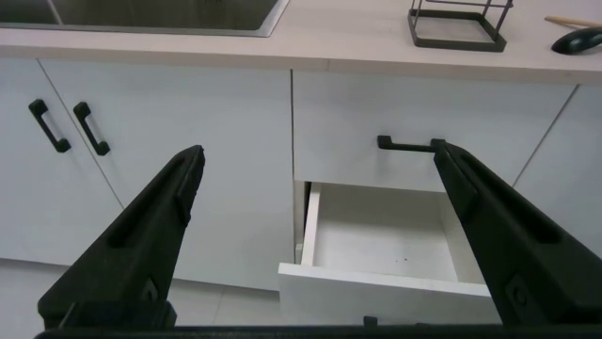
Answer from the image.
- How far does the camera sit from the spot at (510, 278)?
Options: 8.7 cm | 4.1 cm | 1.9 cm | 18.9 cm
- 8.7 cm
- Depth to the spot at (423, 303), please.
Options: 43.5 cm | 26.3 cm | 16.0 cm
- 43.5 cm
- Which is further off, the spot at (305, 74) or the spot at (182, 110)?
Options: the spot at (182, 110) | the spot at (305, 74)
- the spot at (182, 110)
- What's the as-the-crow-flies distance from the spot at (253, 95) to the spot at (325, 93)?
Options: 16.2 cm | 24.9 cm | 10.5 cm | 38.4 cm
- 10.5 cm
